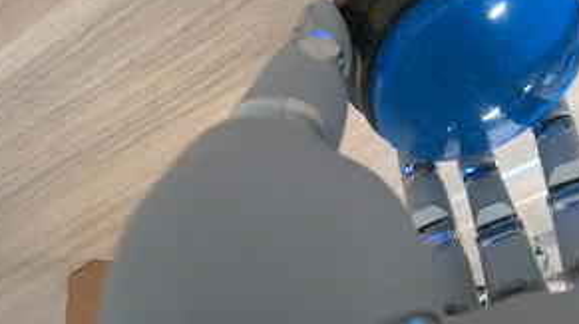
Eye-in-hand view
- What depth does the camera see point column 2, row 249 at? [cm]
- About 39 cm
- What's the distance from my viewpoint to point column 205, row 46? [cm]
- About 25 cm
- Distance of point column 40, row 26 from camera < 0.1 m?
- No
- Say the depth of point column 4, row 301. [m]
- About 0.46 m
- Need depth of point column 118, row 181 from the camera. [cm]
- About 33 cm
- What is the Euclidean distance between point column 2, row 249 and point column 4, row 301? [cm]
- About 10 cm
